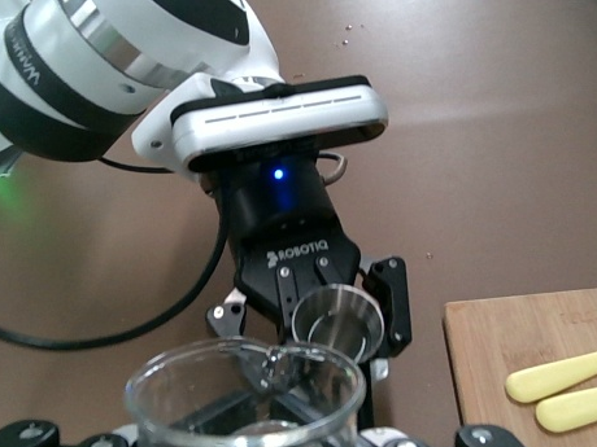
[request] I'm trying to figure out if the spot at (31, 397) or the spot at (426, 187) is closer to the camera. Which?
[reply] The spot at (31, 397)
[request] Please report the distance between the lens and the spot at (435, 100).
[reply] 65.5 cm
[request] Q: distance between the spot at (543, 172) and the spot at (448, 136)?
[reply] 11.9 cm
